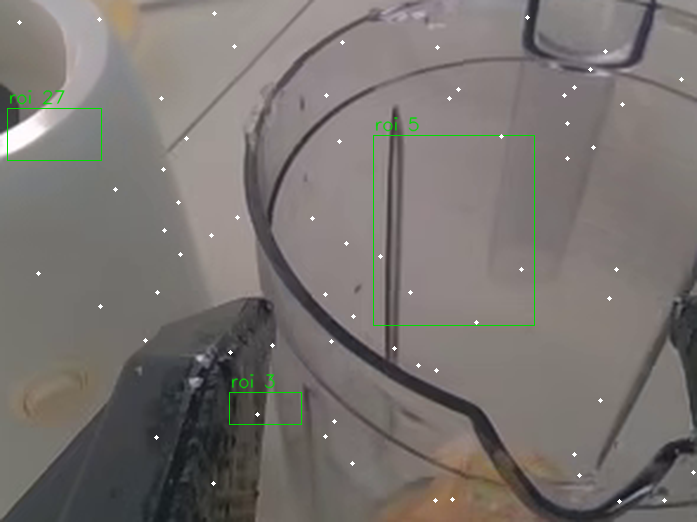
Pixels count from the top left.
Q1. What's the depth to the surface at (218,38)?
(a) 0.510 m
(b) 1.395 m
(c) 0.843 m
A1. a

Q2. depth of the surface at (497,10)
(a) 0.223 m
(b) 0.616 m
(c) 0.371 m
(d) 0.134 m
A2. a

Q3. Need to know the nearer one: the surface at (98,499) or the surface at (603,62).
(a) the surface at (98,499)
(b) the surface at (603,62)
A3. a

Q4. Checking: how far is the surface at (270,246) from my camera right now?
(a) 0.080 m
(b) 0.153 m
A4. b

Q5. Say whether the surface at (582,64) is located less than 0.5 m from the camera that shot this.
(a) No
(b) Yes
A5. b

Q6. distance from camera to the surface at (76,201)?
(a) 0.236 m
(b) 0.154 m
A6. a

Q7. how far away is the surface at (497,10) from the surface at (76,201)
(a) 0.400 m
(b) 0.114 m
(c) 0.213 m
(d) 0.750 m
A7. b

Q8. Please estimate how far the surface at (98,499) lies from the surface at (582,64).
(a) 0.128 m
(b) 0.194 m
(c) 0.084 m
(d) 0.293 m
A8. b

